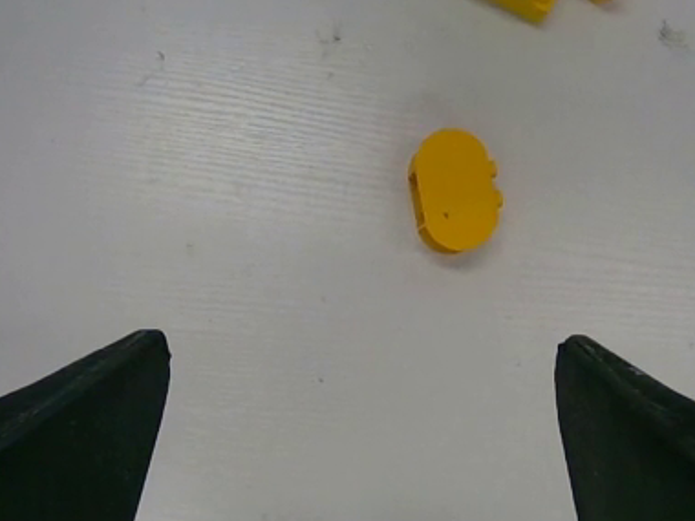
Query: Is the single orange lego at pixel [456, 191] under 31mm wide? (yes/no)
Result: no
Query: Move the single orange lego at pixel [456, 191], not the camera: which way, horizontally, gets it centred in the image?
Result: left
